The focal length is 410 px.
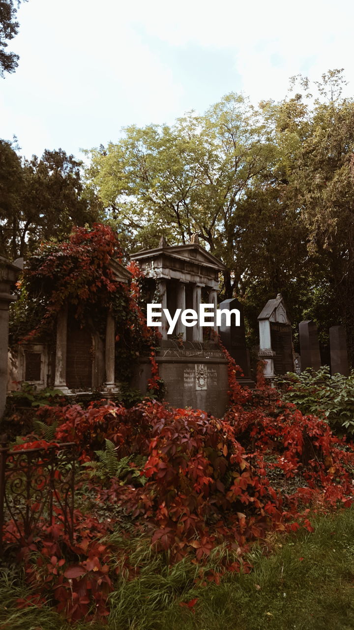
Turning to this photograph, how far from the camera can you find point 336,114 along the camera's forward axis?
1936 centimetres

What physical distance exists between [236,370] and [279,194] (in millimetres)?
12233

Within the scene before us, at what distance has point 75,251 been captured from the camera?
8.65m

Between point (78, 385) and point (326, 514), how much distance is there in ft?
20.1

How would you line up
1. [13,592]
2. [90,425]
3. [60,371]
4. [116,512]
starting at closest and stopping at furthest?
[13,592] → [116,512] → [90,425] → [60,371]

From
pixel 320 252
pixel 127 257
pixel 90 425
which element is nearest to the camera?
pixel 90 425

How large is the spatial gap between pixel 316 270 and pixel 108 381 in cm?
1690

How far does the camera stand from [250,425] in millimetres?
6395

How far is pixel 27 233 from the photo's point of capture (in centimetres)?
1842

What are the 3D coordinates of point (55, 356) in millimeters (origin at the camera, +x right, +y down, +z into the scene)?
(-2575, 872, 8742)

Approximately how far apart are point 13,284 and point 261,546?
19.5ft

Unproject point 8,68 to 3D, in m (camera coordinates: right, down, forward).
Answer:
(-1.95, -2.85, 4.76)

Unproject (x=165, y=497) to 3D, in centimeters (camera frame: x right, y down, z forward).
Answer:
(-9, 156, 352)

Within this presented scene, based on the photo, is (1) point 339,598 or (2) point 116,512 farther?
(2) point 116,512

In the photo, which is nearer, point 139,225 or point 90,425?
point 90,425

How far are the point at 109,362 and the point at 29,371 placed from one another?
1872 millimetres

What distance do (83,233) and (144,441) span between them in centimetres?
604

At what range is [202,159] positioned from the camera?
2177 cm

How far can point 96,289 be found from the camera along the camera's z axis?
897 cm

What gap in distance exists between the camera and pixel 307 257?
21.9 m

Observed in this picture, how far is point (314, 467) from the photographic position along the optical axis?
5.68m

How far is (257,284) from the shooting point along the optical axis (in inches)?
968
